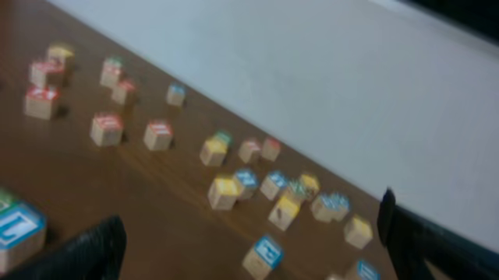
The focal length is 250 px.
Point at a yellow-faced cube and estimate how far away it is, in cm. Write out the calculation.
Position in the image: (224, 193)
Opposite edges: (216, 208), (231, 178)
Apparent size = sqrt((231 - 216)**2 + (208 - 178)**2) = 34 px
Actual size ~ 4.7 cm
Distance from the camera = focal length * actual size / apparent size = 250 * 4.7 / 34 = 34.6 cm
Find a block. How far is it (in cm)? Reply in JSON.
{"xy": [357, 230], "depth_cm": 40.8}
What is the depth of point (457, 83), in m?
0.489
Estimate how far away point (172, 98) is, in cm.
54.6
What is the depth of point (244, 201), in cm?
39.4
